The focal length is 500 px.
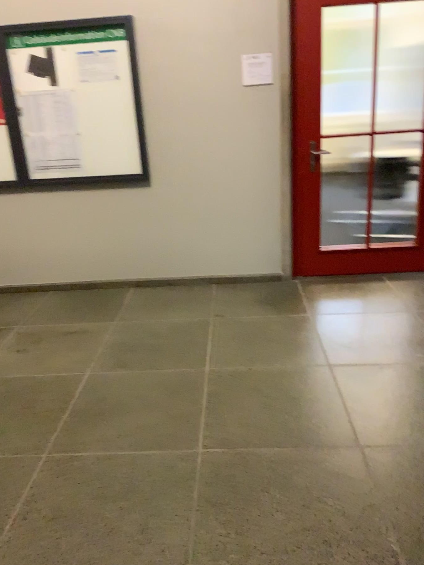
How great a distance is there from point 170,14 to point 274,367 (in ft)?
8.25

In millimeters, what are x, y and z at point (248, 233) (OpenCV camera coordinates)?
(290, -390, 3981)

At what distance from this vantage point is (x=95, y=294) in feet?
13.0

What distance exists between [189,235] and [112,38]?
5.01 ft

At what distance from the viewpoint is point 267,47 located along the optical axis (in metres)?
3.53

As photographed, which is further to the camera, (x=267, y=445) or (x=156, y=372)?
(x=156, y=372)

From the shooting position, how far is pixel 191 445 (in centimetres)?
217

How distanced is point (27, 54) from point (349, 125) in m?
2.40

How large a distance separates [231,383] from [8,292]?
7.85ft

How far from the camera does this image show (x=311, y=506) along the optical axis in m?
1.80

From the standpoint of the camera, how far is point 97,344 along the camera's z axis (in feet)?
10.3

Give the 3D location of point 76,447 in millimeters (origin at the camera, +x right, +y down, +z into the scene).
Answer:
(-593, 724, 2202)

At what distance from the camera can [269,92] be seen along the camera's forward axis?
11.9ft

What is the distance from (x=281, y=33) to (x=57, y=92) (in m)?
1.66

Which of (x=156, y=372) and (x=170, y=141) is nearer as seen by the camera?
(x=156, y=372)

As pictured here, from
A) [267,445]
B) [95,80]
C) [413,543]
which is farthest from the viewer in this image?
[95,80]

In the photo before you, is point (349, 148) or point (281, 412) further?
point (349, 148)

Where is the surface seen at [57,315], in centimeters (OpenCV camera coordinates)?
(-111, 24, 361)

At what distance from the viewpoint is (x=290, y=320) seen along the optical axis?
3.30m

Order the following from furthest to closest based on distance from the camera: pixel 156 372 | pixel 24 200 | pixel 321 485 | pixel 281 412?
pixel 24 200 > pixel 156 372 > pixel 281 412 > pixel 321 485

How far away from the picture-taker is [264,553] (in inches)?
64.6

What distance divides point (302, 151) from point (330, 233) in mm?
695

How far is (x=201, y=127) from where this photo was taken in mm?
3713
